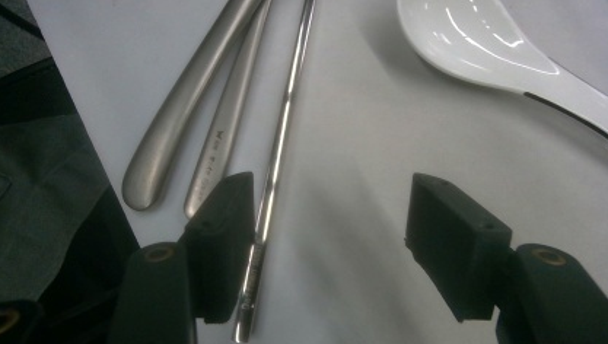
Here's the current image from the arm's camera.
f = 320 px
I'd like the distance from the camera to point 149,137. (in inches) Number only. 5.1
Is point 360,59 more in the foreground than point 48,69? Yes.
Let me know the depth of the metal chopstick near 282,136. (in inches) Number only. 5.3
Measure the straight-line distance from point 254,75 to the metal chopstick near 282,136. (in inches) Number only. 1.2
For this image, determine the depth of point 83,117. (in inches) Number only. 5.4
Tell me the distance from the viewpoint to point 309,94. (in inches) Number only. 5.4
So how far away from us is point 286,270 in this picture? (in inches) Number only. 5.0
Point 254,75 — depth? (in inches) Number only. 5.5
